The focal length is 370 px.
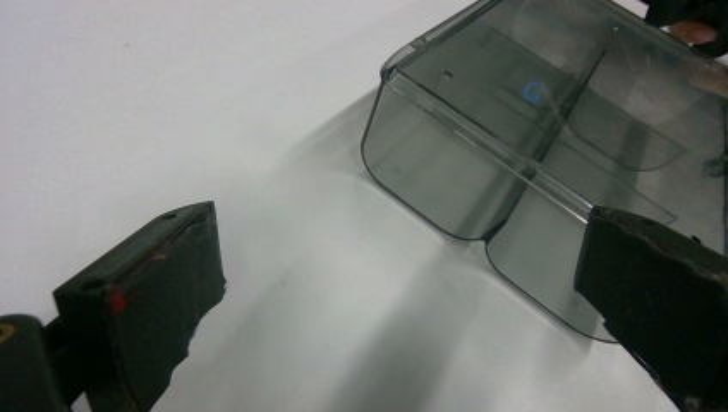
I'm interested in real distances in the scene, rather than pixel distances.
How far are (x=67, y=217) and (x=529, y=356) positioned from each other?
0.532 ft

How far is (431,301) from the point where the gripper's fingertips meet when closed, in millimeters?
37

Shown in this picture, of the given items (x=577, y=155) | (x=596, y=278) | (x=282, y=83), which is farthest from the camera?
(x=577, y=155)

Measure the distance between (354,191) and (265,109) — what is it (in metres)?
0.056

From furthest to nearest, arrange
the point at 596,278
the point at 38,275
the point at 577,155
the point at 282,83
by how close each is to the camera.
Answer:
the point at 577,155
the point at 282,83
the point at 38,275
the point at 596,278

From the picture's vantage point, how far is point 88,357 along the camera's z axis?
5.6 centimetres

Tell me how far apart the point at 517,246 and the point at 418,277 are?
0.125ft

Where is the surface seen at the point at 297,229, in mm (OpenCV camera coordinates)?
(-24, 8, 136)

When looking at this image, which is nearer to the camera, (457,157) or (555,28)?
(457,157)

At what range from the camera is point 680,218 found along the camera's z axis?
0.153 m

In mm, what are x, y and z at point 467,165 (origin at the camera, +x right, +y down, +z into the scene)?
(35, -14, 126)

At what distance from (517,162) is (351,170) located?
0.224ft

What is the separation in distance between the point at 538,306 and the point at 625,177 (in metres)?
0.106

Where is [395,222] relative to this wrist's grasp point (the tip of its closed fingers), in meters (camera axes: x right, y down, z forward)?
(0.003, -0.001, 0.035)

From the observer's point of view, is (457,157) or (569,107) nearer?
(457,157)

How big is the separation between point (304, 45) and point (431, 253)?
13.1 centimetres

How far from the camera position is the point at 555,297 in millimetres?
141

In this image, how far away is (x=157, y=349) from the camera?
2.56 inches

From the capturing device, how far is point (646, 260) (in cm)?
7.1

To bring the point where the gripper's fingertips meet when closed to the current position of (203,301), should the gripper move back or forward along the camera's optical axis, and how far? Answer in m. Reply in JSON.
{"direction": "back", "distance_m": 0.033}

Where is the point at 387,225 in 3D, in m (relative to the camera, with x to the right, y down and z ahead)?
(0.009, 0.008, 0.147)

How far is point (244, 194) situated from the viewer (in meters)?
0.139

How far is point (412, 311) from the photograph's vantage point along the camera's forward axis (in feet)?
0.427

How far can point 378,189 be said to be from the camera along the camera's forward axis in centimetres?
15.6

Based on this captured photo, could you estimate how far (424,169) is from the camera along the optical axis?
138 millimetres

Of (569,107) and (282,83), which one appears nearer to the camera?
(282,83)

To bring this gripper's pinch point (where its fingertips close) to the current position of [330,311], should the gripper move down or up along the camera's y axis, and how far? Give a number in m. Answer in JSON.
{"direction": "down", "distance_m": 0.027}
